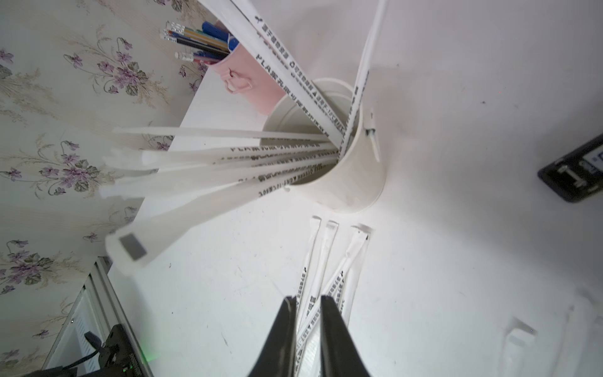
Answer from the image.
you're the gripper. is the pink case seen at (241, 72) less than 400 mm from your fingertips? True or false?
True
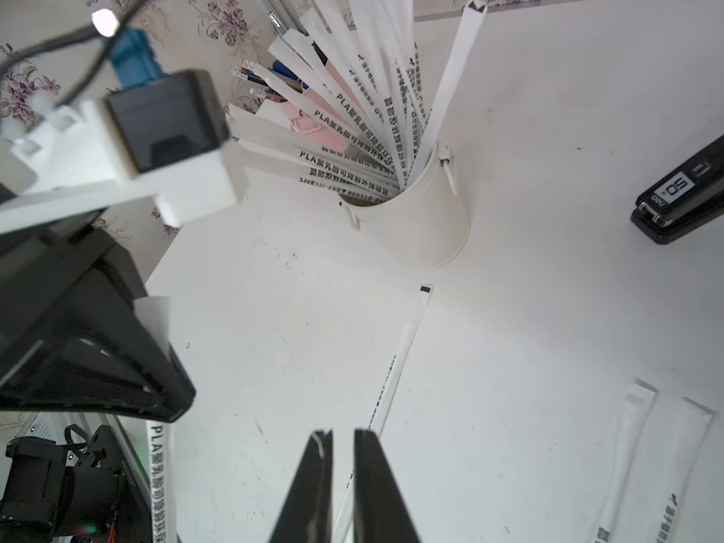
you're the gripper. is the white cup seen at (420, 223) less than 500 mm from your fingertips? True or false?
True
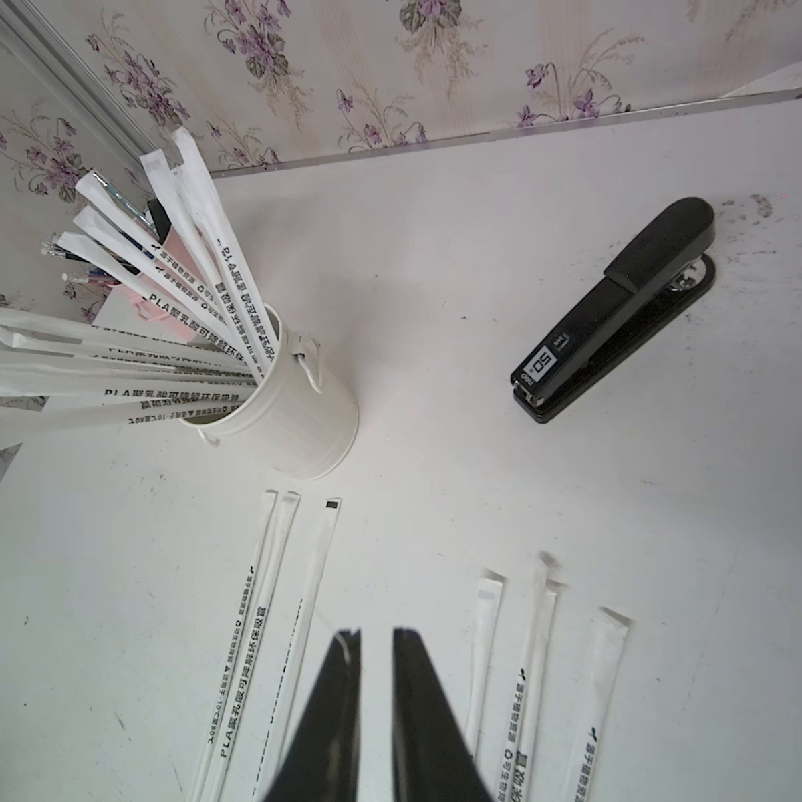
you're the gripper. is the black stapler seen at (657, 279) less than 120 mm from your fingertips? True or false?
False
